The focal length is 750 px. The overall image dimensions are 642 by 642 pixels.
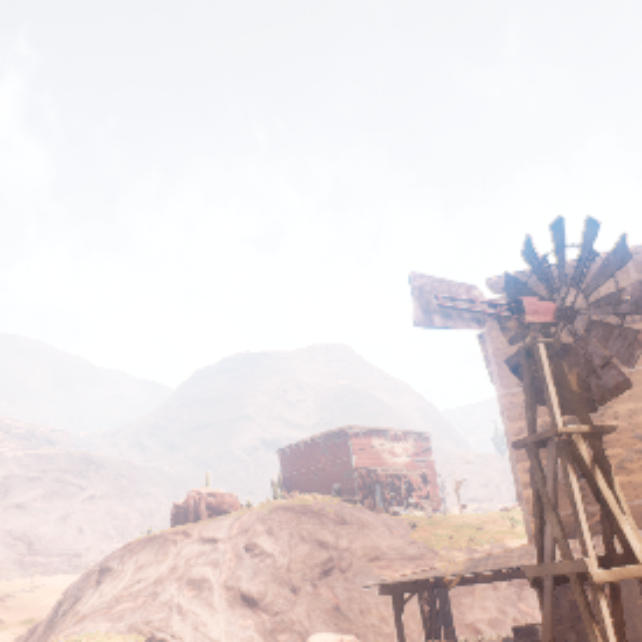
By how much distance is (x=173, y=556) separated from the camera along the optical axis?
3970 cm

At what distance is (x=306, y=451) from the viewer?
196ft

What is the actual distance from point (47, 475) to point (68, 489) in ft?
9.00

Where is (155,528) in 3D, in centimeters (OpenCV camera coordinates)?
(-1643, 2056, 7326)

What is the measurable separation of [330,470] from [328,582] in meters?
21.7

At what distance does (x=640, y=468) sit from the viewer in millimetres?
22997

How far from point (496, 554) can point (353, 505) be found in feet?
75.5

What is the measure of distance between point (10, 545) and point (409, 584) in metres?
55.3

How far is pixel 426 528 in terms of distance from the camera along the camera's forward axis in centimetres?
4671

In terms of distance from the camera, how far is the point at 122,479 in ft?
252

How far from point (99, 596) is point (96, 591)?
820 millimetres

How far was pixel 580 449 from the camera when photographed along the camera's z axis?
9.25m

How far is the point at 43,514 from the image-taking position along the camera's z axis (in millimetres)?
69202

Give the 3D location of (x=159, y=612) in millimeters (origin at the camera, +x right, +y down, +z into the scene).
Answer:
(-7701, 13897, 35374)

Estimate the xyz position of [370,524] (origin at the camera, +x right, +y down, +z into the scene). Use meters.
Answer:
(2.47, 10.62, 39.03)

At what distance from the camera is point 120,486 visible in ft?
249

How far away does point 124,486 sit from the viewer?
2994 inches
